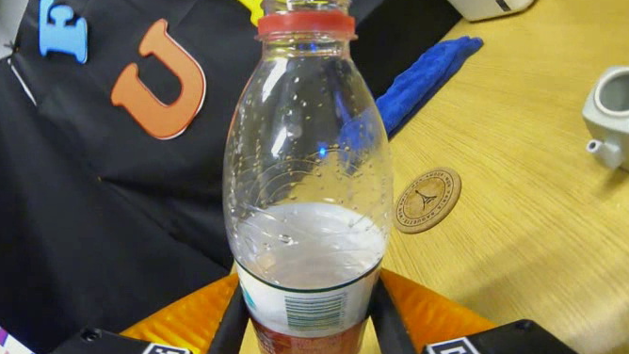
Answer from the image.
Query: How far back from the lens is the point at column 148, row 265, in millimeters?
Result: Roughly 695 millimeters
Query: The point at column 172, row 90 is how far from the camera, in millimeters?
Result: Roughly 645 millimeters
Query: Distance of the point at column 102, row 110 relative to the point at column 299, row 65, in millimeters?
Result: Roughly 837 millimeters
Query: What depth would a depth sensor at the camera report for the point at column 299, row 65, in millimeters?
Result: Roughly 87 millimeters
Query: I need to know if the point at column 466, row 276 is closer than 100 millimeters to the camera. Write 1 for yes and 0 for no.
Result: 0
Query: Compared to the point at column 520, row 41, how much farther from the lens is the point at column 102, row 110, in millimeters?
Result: Roughly 330 millimeters
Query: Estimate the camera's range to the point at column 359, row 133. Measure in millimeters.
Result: Roughly 91 millimeters
